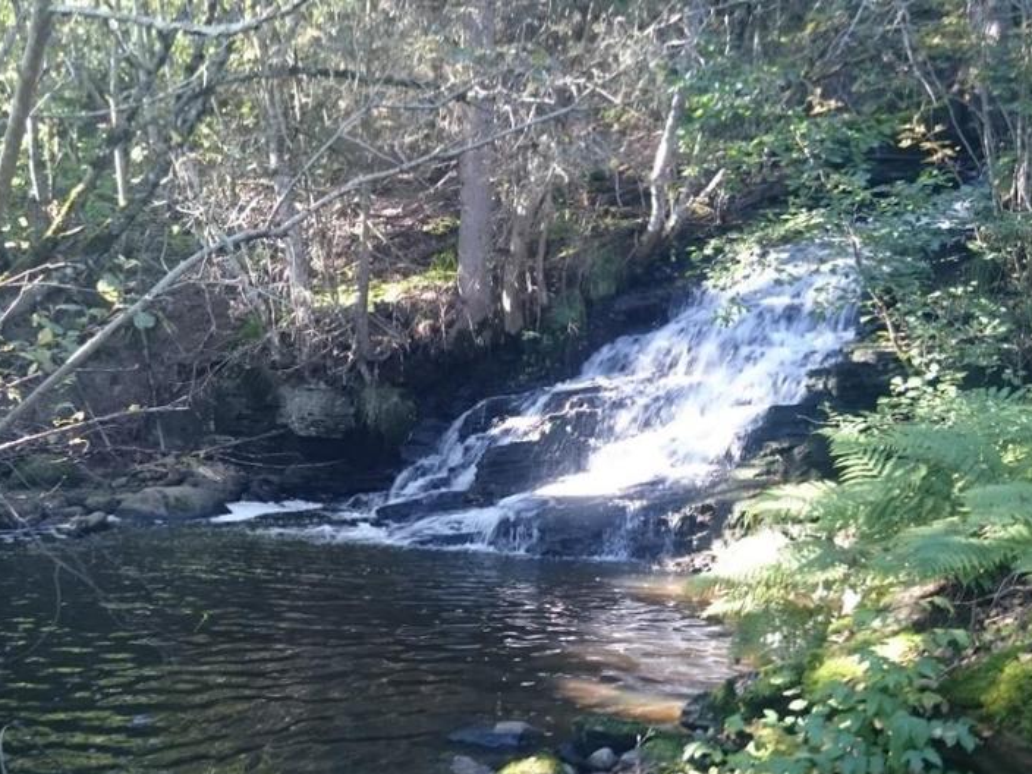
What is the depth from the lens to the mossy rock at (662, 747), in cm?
666.4
